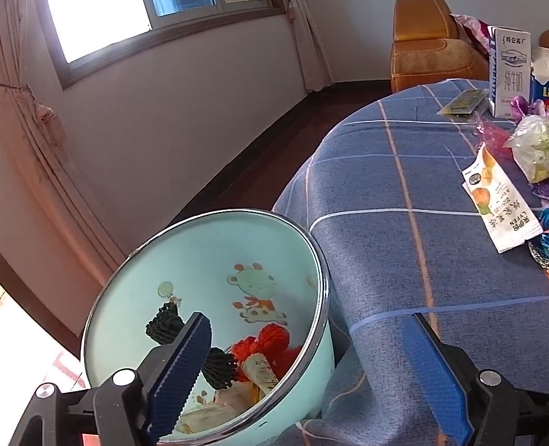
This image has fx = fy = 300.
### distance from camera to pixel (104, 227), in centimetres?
Roughly 92.3 centimetres

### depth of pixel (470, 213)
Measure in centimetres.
Roughly 19.7 centimetres

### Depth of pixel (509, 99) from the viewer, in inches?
Roughly 11.6 inches

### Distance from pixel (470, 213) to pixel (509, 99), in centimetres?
Roughly 25.3 centimetres

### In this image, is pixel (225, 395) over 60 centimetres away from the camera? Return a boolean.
False

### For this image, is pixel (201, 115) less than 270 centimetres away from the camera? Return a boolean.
True

